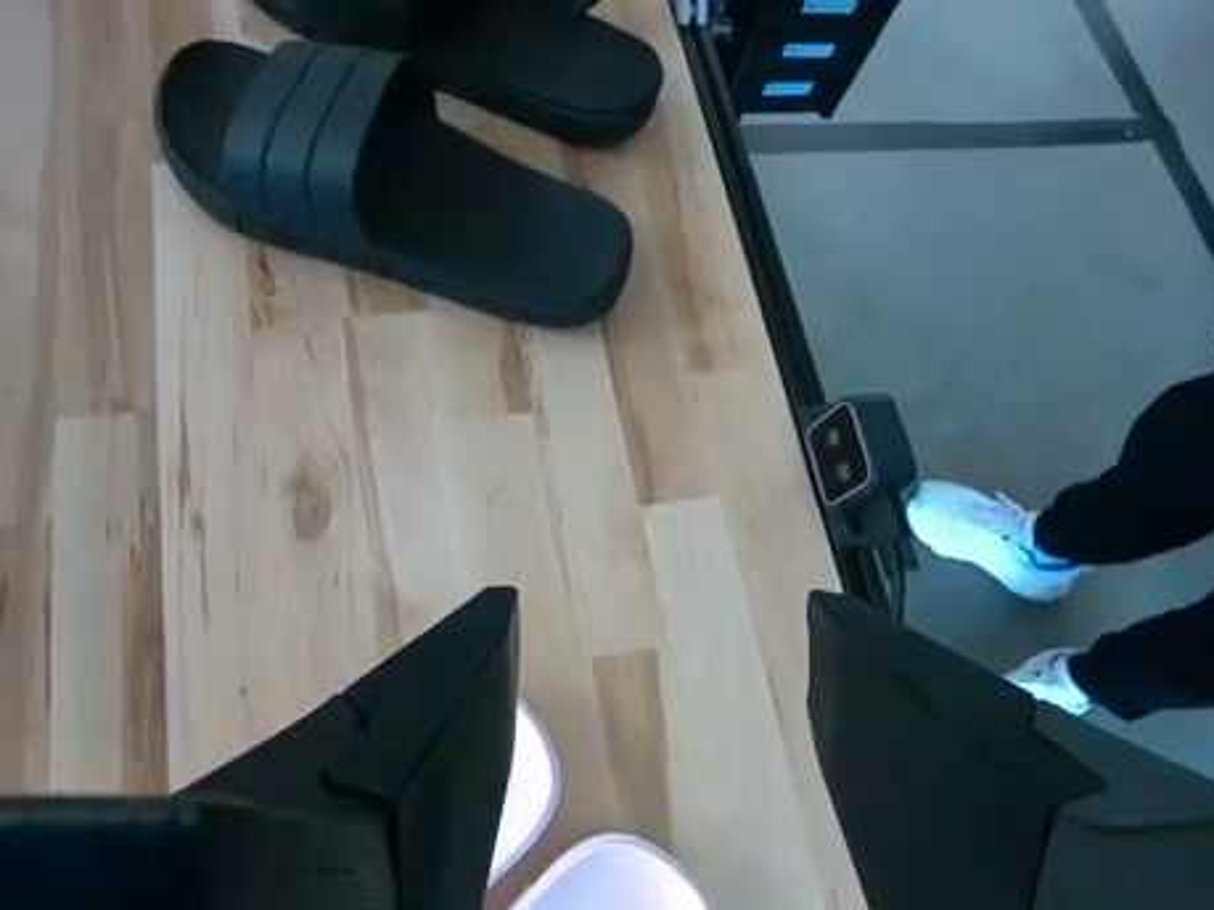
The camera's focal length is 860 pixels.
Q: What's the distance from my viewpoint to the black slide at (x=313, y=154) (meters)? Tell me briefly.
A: The black slide at (x=313, y=154) is at a depth of 0.400m.
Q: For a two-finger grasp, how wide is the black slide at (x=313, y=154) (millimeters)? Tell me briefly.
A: The span of the black slide at (x=313, y=154) from edge to edge is 101mm.
